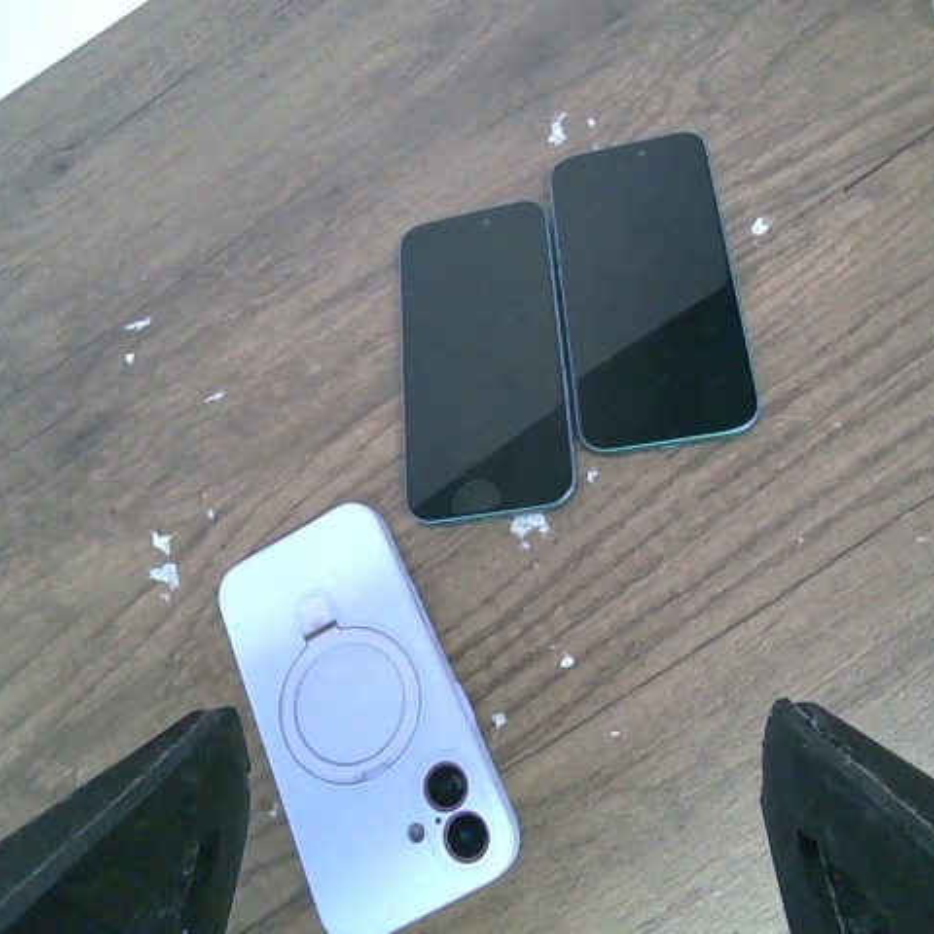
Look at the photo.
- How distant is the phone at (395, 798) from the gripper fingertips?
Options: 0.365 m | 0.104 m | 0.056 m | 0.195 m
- 0.195 m
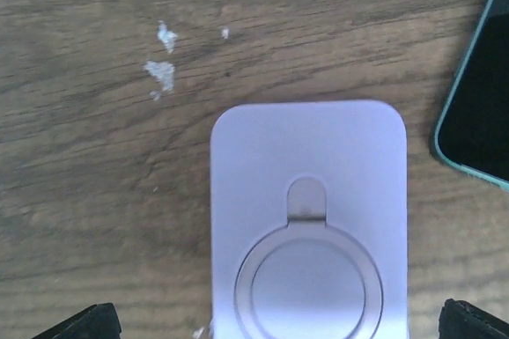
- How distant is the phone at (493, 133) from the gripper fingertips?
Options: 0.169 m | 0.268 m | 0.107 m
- 0.107 m
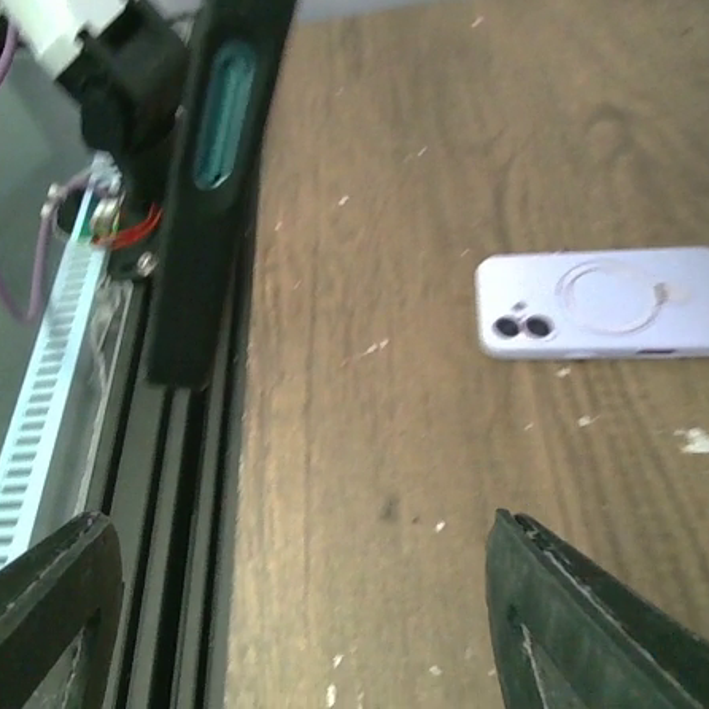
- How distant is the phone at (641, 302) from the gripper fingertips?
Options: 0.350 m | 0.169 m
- 0.350 m
